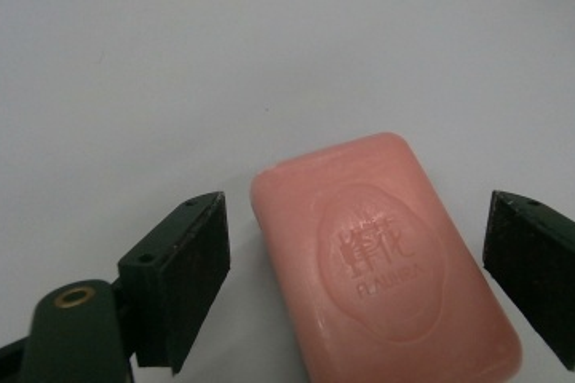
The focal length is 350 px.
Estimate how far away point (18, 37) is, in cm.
15.7
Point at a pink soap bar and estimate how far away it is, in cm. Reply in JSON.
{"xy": [400, 319], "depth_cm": 8.4}
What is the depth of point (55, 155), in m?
0.132
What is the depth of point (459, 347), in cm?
8.2
